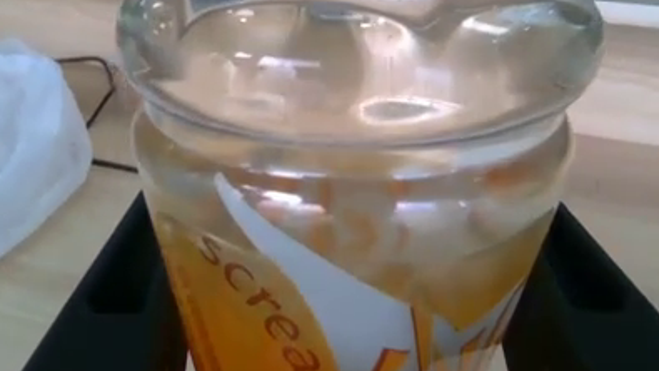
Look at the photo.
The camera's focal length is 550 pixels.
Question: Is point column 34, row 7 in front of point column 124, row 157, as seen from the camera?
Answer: no

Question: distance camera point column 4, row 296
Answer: ~15.1 in

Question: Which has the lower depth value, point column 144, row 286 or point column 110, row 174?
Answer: point column 144, row 286

